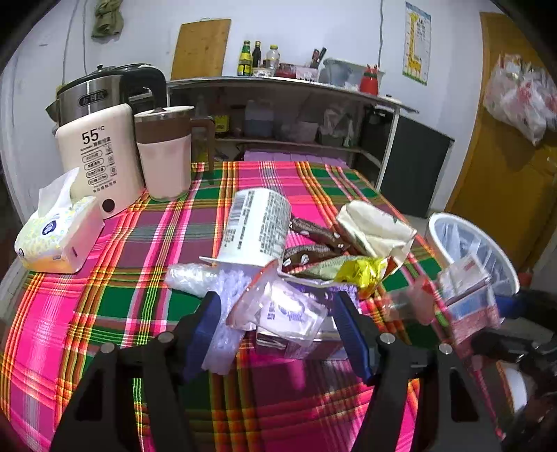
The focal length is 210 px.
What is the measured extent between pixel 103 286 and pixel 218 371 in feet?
0.49

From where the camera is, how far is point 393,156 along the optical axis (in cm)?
114.2

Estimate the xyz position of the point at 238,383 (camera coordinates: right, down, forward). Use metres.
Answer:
(-0.025, 0.099, 0.122)

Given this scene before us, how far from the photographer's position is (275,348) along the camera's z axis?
131 millimetres

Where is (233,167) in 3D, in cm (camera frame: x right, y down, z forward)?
(-8.1, -13.7, 38.9)

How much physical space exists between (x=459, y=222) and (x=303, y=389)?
0.46m

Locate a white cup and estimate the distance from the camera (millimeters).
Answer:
[253,226], 148 millimeters

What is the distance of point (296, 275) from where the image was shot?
19.8 cm

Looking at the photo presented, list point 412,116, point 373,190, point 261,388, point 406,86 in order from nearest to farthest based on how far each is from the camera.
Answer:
point 261,388 < point 373,190 < point 406,86 < point 412,116

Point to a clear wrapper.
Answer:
(282, 309)

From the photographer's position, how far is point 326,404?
0.11 m

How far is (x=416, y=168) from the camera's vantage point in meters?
1.16

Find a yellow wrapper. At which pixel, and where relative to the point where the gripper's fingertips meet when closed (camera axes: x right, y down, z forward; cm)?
[362, 271], offset (6.9, -0.9, 2.8)

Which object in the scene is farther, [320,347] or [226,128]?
[226,128]

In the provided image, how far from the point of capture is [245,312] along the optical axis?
10.9cm

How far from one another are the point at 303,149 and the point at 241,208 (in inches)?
43.46

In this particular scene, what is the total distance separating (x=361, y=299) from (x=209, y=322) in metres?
0.15

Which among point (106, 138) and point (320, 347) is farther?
point (106, 138)

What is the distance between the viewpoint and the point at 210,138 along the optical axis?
285 mm

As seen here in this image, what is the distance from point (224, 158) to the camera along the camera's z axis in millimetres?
1170
